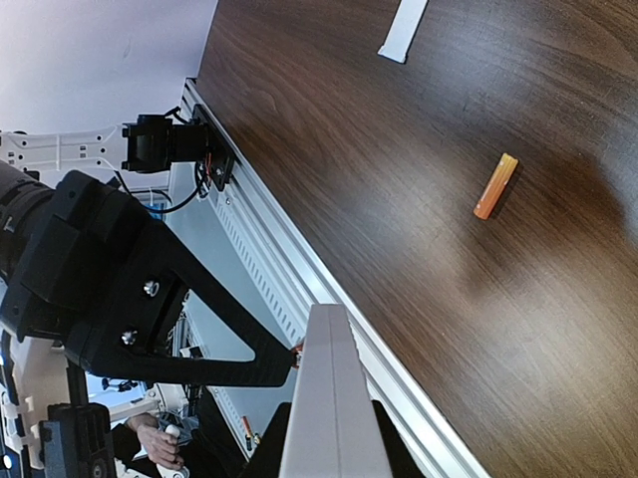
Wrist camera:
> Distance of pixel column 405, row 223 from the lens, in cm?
About 25.2 cm
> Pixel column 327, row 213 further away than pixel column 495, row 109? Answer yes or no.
Yes
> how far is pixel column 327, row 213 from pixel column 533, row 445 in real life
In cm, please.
About 26.7 cm
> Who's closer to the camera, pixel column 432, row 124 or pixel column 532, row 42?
Pixel column 532, row 42
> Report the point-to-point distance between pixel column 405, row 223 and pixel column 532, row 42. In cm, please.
About 15.9 cm
